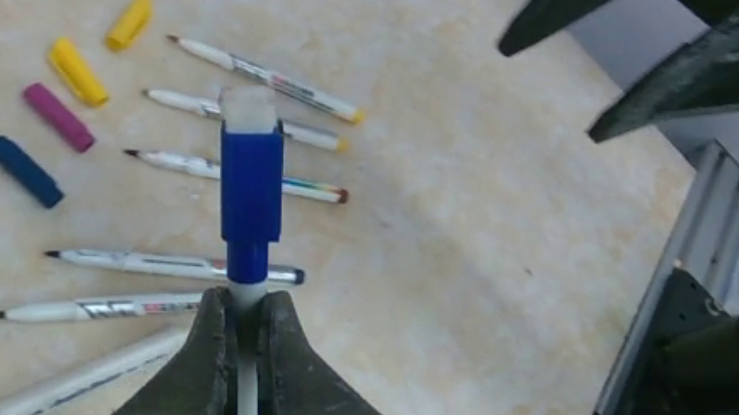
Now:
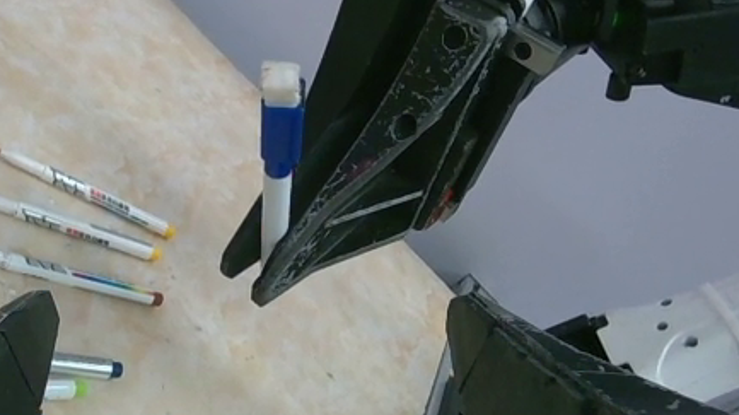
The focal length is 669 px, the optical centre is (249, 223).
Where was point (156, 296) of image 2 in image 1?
[341, 193]
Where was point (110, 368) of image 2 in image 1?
[292, 275]
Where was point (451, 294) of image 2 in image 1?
[687, 166]
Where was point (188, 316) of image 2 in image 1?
[375, 212]
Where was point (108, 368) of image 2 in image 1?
[290, 275]
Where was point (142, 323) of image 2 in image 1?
[326, 223]
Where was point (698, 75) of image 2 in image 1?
moved
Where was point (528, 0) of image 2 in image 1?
out of view
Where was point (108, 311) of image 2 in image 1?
[291, 212]
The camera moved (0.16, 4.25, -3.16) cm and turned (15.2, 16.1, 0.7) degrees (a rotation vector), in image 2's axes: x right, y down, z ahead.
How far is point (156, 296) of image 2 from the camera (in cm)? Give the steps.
Match in image 1: (341, 193)
Lens distortion: small
With the camera's turn undone = (341, 193) rotated by (-15.2, -16.1, -0.7) degrees = (151, 374)
Parallax in y = 374 − 296 = 78 px
Pixels from centre = 374 − 223 = 151 px
Depth = (focal length × move down − pixels from centre × move ahead) ÷ parallax = (669 × 4.25 − 151 × (-3.16)) ÷ 78 = (2843.25 − (-477.16)) ÷ 78 = 3320.41 ÷ 78 = 42.6 cm
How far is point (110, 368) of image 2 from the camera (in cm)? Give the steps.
Match in image 1: (292, 275)
Lens distortion: small
With the camera's turn undone = (292, 275) rotated by (-15.2, -16.1, -0.7) degrees = (99, 467)
Parallax in y = 467 − 368 = 99 px
Pixels from centre = 467 − 223 = 244 px
Depth = (focal length × move down − pixels from centre × move ahead) ÷ parallax = (669 × 4.25 − 244 × (-3.16)) ÷ 99 = (2843.25 − (-771.04)) ÷ 99 = 3614.29 ÷ 99 = 36.5 cm
